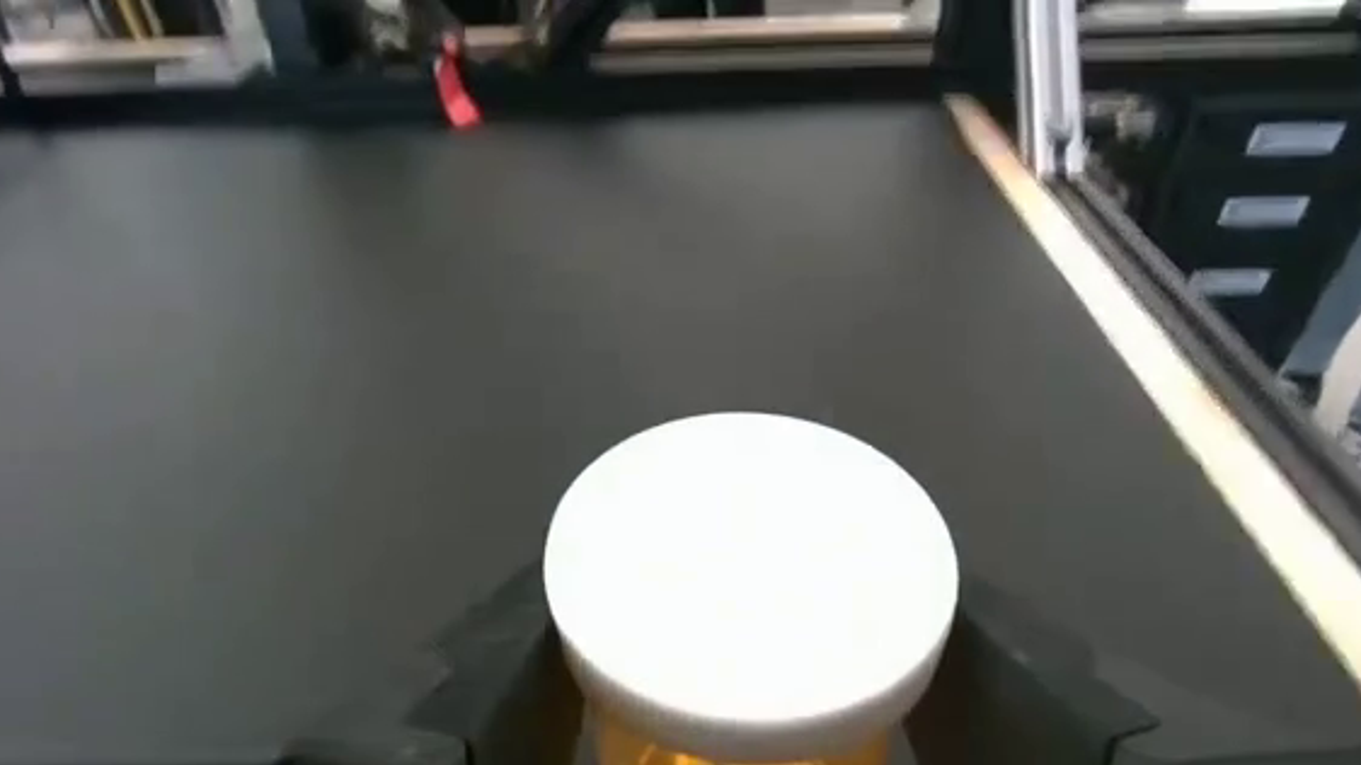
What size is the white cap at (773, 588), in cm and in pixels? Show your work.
Actual size ≈ 4.2 cm
Edge pixels: (546, 588), (955, 588)
Size in pixels = 955 - 546 = 409 px
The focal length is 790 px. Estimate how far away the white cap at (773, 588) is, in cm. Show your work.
Depth = focal length × actual size / size in pixels = 790 × 4.2 / 409 = 8.1 cm
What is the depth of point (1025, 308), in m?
0.25
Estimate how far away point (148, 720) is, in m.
0.15
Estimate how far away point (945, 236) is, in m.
0.29
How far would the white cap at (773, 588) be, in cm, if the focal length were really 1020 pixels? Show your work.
Depth = focal length × actual size / size in pixels = 1020 × 4.2 / 409 = 10.5 cm
